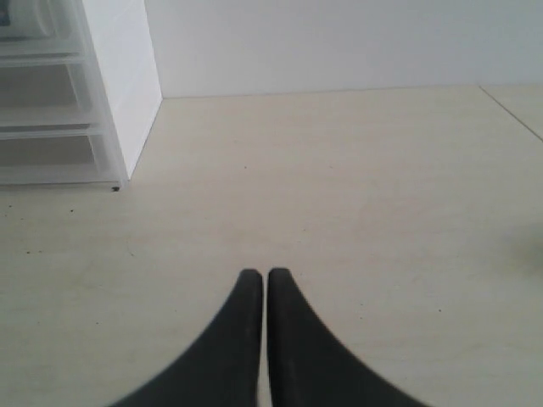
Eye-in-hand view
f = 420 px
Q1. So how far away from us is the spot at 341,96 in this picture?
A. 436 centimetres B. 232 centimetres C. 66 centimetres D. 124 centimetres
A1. C

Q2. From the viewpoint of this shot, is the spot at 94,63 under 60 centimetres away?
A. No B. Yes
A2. B

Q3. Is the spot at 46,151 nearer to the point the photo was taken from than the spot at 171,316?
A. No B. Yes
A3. A

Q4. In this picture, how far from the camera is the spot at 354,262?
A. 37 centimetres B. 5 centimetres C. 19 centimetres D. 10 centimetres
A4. A

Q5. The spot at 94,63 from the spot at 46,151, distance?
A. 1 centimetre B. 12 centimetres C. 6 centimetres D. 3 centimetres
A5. B

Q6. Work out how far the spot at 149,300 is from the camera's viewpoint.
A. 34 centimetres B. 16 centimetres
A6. A

